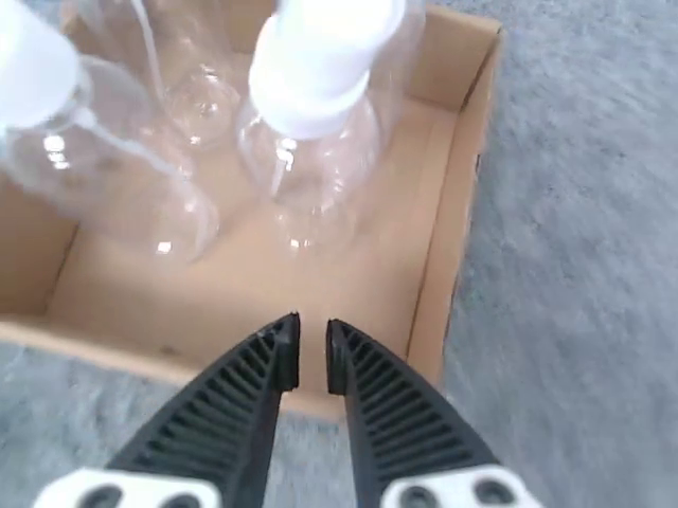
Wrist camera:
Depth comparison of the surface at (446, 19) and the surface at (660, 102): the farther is the surface at (660, 102).
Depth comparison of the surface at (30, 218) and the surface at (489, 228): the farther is the surface at (489, 228).
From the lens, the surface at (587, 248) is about 9.2 inches away.
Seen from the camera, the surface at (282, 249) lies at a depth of 8.8 inches.
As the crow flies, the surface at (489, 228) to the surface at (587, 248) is 1.9 inches.
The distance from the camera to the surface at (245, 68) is 9.3 inches.
